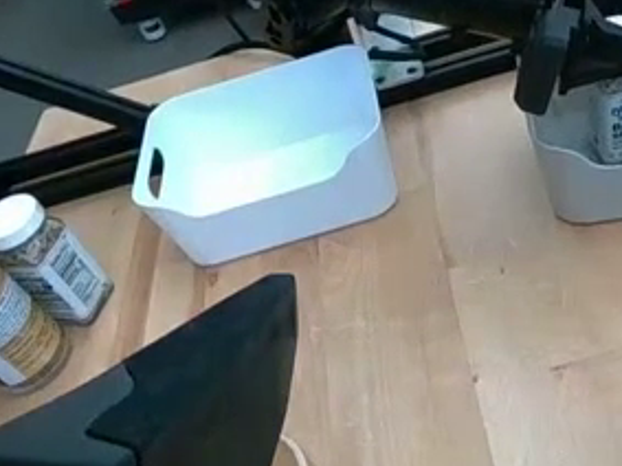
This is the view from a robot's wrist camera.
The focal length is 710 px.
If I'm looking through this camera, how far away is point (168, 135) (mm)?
Approx. 627mm

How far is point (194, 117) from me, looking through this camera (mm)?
Approx. 635mm

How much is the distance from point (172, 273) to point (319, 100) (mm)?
Approx. 192mm

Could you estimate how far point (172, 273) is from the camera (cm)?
Approx. 60.4cm

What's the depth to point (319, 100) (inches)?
Approx. 24.6in

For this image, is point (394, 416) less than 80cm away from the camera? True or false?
True

